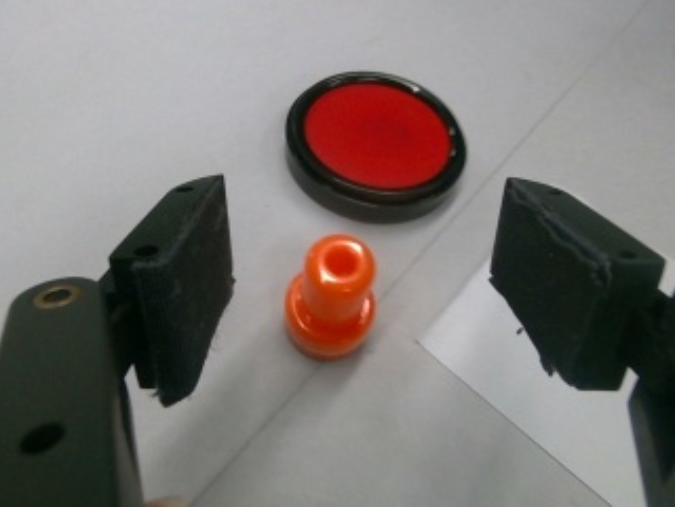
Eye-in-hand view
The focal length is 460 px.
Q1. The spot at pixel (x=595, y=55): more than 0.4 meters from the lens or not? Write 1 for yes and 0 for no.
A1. 0

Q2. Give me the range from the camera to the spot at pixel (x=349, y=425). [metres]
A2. Approximately 0.126 meters

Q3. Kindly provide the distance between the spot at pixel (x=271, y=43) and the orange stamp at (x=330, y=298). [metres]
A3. Approximately 0.151 meters

